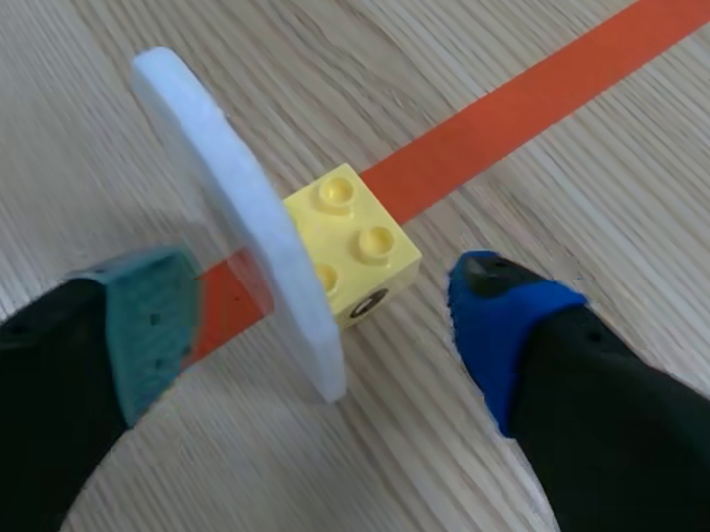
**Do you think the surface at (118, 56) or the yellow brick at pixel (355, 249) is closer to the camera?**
yellow brick at pixel (355, 249)

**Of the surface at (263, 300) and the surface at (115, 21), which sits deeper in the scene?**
surface at (115, 21)

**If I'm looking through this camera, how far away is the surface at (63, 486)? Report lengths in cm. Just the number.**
9.6

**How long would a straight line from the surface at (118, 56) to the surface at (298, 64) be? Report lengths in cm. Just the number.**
5.8

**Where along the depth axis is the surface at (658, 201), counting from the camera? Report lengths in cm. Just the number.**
15.8

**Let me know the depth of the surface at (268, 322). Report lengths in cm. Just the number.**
15.0

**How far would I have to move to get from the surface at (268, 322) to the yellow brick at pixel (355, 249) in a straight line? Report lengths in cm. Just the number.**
3.4

